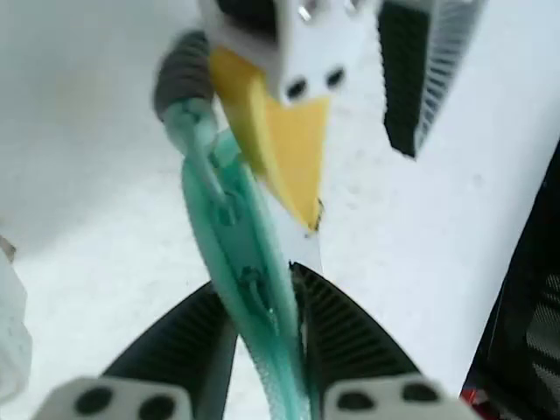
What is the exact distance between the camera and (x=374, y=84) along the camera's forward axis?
12.87 inches

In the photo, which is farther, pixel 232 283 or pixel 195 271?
pixel 195 271

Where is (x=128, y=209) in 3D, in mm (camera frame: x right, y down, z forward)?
(-102, 0, 252)

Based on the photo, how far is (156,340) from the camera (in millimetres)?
95

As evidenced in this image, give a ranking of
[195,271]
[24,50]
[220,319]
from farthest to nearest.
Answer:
[195,271] > [24,50] > [220,319]

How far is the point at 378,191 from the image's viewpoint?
0.372m

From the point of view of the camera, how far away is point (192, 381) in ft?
0.276

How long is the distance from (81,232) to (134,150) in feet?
0.194

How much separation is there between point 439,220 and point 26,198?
1.254ft

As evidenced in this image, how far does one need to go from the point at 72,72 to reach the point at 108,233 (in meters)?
0.096

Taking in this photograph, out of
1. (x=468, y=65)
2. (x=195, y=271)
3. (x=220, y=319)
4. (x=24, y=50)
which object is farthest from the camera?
(x=468, y=65)

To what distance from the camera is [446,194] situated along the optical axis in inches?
16.97

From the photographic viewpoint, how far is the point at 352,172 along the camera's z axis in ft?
1.128

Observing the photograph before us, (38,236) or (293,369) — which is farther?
(38,236)

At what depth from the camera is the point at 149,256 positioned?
10.38 inches

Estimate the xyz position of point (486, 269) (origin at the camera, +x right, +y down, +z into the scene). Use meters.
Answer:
(0.257, 0.078, 0.516)

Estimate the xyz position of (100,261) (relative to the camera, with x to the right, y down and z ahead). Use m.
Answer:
(-0.118, 0.032, 0.249)

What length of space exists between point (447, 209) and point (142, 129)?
1.100ft

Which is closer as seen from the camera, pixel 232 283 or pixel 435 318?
pixel 232 283

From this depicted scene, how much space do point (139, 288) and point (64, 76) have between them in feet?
0.447

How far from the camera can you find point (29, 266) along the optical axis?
22.8cm

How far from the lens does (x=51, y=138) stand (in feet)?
0.705

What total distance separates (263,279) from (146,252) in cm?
17.4
